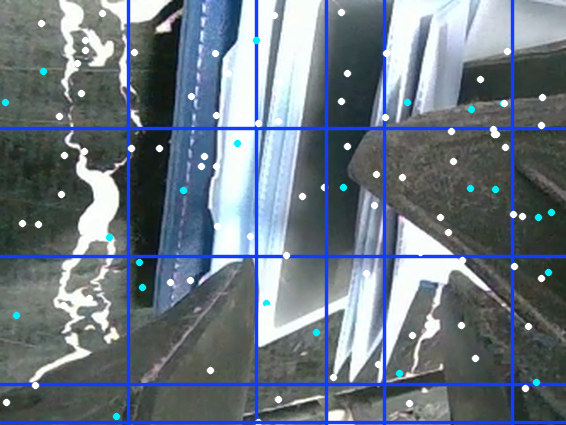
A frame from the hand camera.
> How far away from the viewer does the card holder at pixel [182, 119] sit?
16.1 centimetres
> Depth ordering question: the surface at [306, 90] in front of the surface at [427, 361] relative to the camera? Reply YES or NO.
YES
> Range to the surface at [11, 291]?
16.5 centimetres
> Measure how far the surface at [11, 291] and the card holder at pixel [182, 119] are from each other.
5.7 centimetres
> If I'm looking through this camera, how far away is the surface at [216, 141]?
16.8 centimetres
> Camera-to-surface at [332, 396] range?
24.8 centimetres
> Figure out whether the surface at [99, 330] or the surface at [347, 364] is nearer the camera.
the surface at [99, 330]
